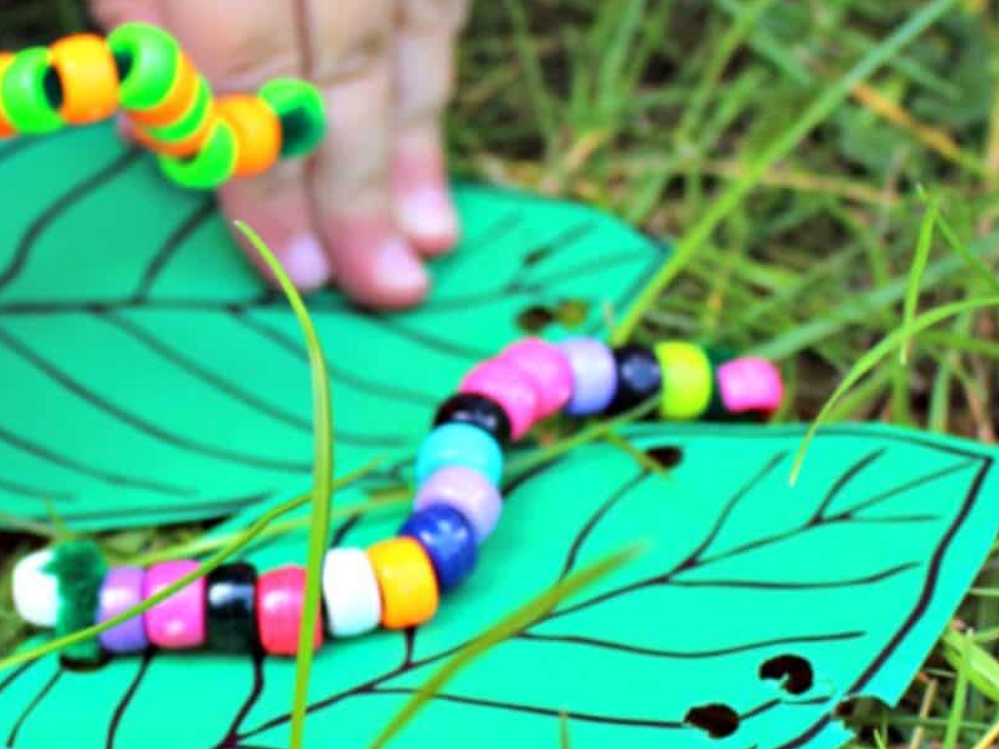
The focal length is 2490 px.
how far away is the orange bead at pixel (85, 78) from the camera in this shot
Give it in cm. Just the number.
25.9
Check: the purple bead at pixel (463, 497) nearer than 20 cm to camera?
no
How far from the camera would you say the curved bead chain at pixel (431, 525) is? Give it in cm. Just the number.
26.0
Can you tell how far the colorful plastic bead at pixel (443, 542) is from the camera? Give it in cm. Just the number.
25.9
